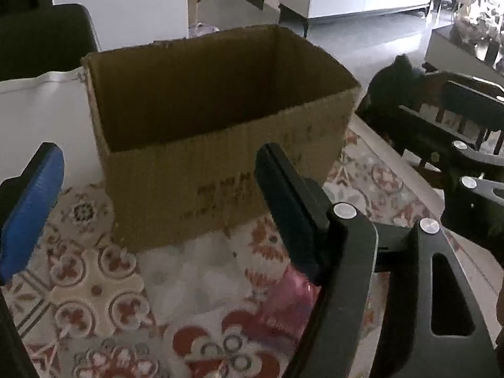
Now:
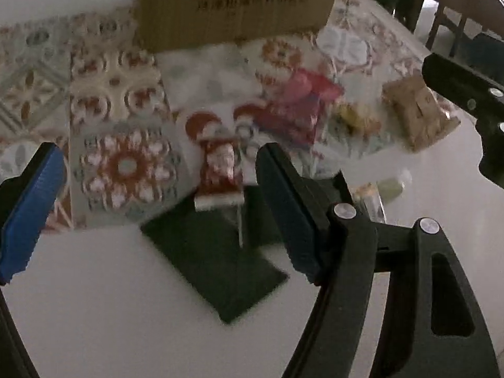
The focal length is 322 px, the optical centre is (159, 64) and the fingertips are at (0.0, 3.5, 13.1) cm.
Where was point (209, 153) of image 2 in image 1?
out of view
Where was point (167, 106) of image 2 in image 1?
[153, 321]
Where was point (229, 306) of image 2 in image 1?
out of view
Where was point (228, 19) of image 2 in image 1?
[214, 216]
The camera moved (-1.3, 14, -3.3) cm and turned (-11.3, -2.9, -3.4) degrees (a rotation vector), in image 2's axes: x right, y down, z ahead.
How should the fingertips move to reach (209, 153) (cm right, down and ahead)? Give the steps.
Same point in image 1: out of view, so can't triangulate
Depth by eye ≈ 23.2 cm
Right of the camera ≈ 3.7 cm
Down from the camera ≈ 6.6 cm
From the fingertips = (right, down, depth) − fingertips = (3.7, 6.6, 23.2) − (0.0, 3.5, 13.1) = (3.7, 3.1, 10.1) cm
Between the fingers? no
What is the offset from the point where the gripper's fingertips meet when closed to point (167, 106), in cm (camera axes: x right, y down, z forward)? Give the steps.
Same point in image 1: (153, 321)
Lens distortion: too large to triangulate
Depth by eye ≈ 29.0 cm
Right of the camera = (x − centre x) × depth ÷ focal length = (167 − 159) × 29.0 ÷ 322 = 0.7 cm
Down from the camera = (y − centre y) × depth ÷ focal length = (106 − 64) × 29.0 ÷ 322 = 3.8 cm
From the fingertips = (right, down, depth) − fingertips = (0.7, 3.8, 29.0) − (0.0, 3.5, 13.1) = (0.7, 0.3, 15.9) cm
Between the fingers? no
